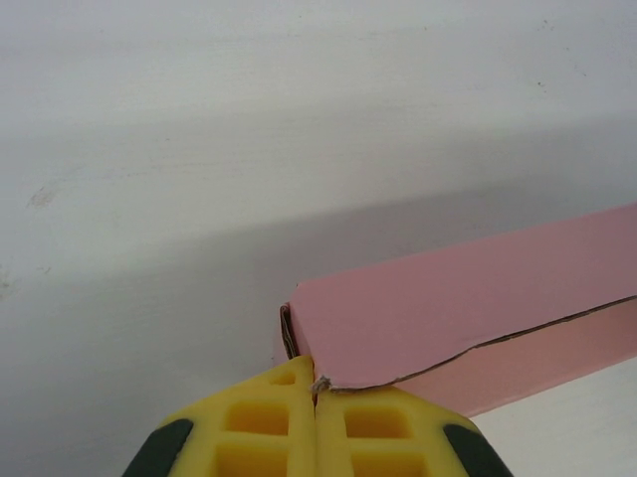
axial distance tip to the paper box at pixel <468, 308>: 1.5 cm
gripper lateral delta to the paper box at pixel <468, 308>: Right by 3.8 cm
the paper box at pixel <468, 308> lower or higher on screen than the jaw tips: Higher
